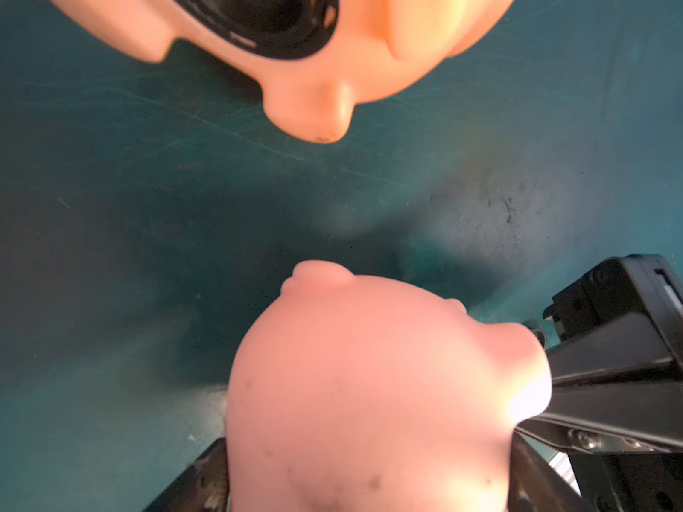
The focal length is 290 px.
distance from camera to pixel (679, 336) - 4 in
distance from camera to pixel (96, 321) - 5 in
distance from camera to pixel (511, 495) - 3 in
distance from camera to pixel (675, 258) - 12 in
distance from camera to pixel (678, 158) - 10 in
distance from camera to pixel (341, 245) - 6 in
